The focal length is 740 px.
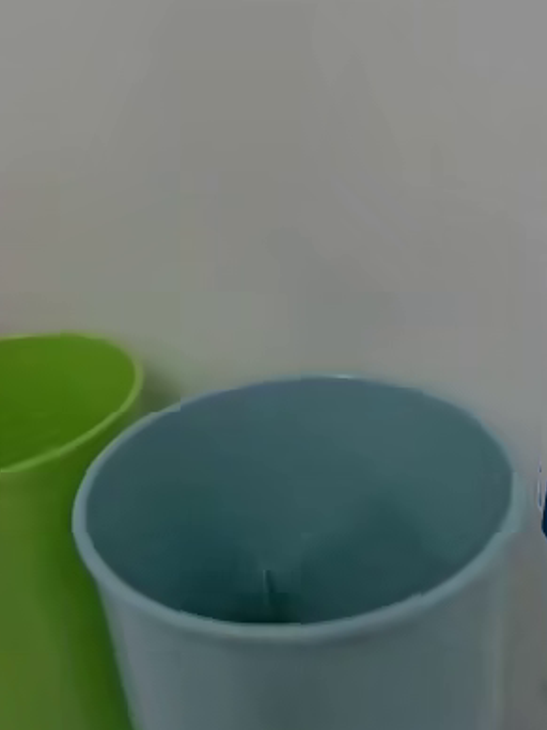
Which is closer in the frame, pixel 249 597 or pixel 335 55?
pixel 335 55

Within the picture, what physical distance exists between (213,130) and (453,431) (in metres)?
0.182

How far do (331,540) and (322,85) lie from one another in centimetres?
21.7

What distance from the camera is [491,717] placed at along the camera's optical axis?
28.2 centimetres

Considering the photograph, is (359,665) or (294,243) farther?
(294,243)

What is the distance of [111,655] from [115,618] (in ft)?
0.418

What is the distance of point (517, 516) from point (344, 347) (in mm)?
143

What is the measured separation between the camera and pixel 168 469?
337 mm

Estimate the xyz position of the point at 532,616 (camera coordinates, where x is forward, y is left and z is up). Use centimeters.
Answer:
(38.0, -12.9, -12.4)

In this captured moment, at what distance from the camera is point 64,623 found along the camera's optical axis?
0.341m

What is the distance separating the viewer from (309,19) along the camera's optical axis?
310 millimetres

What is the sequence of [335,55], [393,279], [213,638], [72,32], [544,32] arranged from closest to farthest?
[213,638] < [544,32] < [335,55] < [393,279] < [72,32]

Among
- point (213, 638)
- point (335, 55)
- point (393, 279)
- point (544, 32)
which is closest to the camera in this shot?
point (213, 638)

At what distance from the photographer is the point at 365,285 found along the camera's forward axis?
1.148 feet

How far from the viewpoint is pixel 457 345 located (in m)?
0.340

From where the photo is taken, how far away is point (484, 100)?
29.0cm

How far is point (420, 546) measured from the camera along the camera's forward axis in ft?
1.135

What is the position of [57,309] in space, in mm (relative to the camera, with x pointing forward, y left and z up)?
(461, 136, 35)

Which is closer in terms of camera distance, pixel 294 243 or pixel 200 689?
pixel 200 689

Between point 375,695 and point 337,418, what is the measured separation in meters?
0.144

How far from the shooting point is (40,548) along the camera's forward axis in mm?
320

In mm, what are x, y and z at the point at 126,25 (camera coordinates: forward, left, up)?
(354, 73, 170)

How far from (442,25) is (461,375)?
15.4cm
